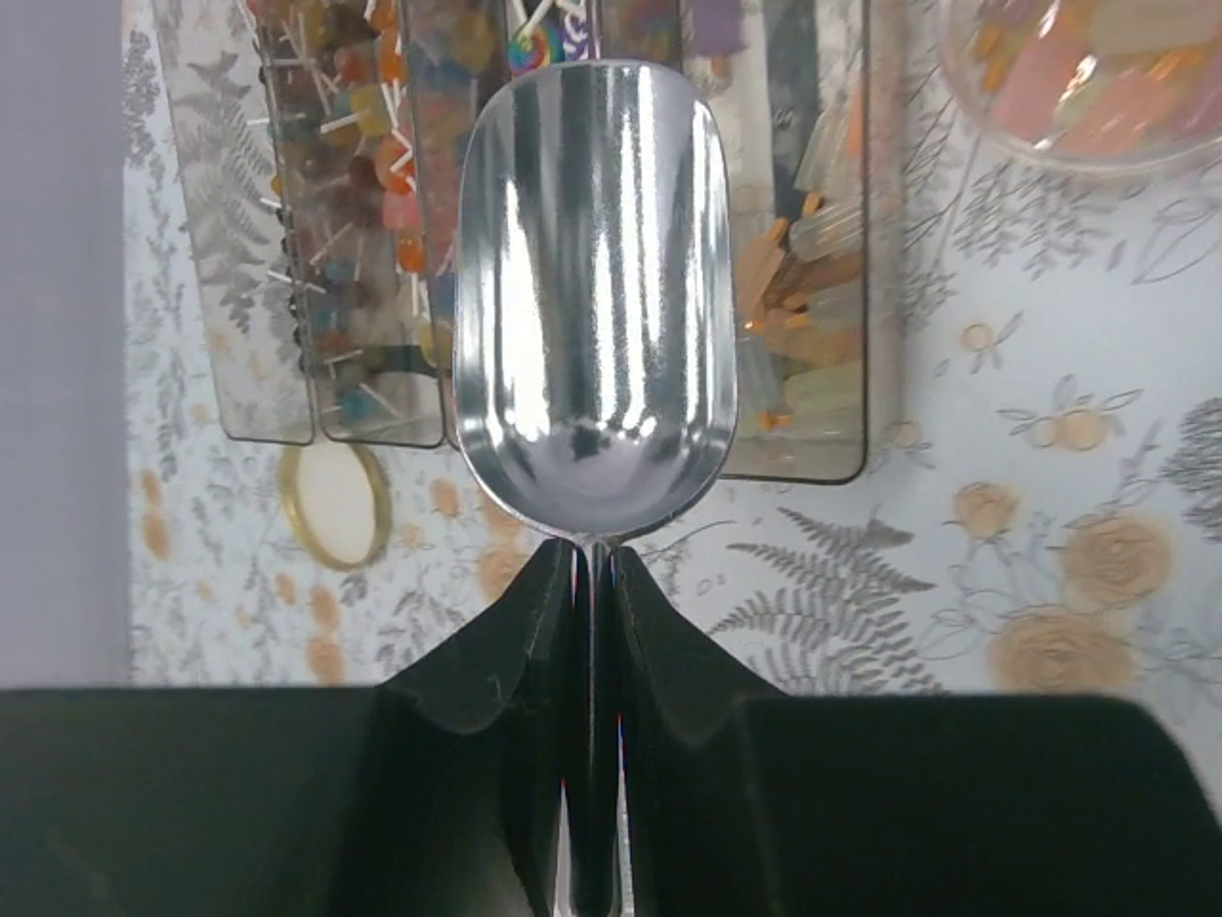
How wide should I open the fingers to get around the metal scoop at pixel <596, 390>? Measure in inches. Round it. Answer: 2
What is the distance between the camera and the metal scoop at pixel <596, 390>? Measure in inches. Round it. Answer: 6
